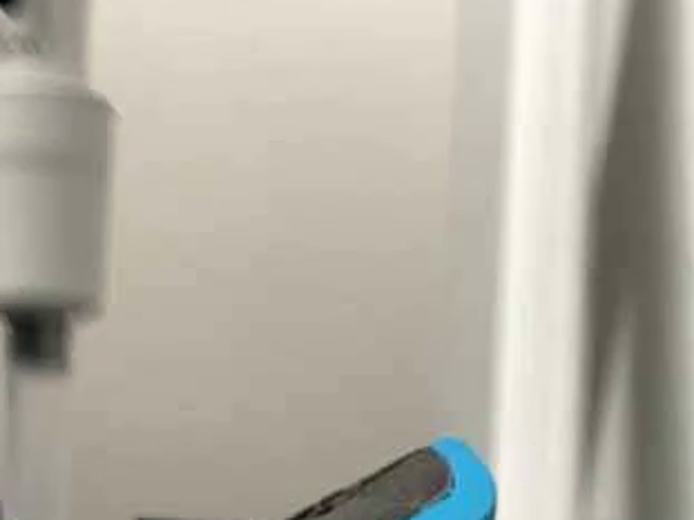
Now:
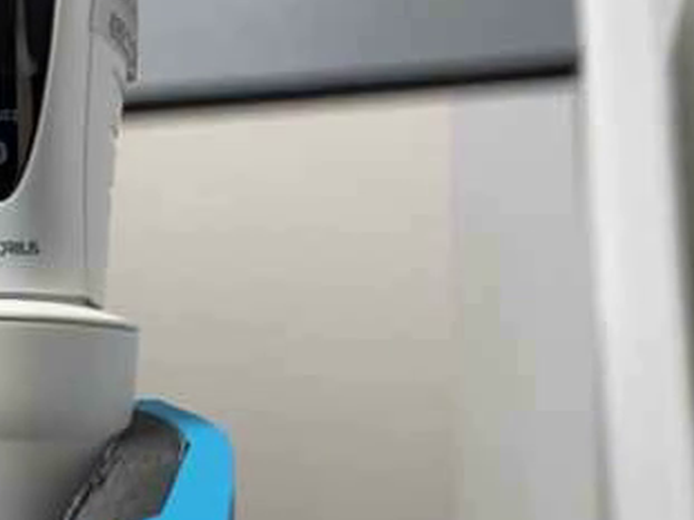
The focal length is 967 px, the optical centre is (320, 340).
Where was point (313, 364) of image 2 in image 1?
[324, 293]
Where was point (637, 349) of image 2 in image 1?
[534, 202]
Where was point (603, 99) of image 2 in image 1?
out of view
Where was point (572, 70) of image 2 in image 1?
out of view
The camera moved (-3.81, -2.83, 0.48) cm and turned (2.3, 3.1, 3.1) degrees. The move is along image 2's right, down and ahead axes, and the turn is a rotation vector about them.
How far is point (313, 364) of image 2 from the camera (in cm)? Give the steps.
Same point in image 1: (324, 293)
Lens distortion: small
Corrected for the turn = (324, 293) rotated by (-2.3, -3.1, -3.1) degrees = (270, 333)
Parallax in x = 270 − 313 = -43 px
Pixels from centre = 270 − 320 = -50 px
Depth = (focal length × move right − pixels from centre × move ahead) / parallax = (967 × (-3.81) − (-50) × 0.48) / (-43) = (-3684.27 − (-24)) / (-43) = -3660.27 / (-43) = 85.1 cm
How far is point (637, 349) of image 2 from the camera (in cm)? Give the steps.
Same point in image 1: (534, 202)
Lens distortion: small
Corrected for the turn = (534, 202) rotated by (-2.3, -3.1, -3.1) degrees = (472, 233)
Parallax in x = 472 − 637 = -165 px
Pixels from centre = 472 − 320 = 152 px
Depth = (focal length × move right − pixels from centre × move ahead) / parallax = (967 × (-3.81) − 152 × 0.48) / (-165) = (-3684.27 − 72.96) / (-165) = -3757.23 / (-165) = 22.8 cm
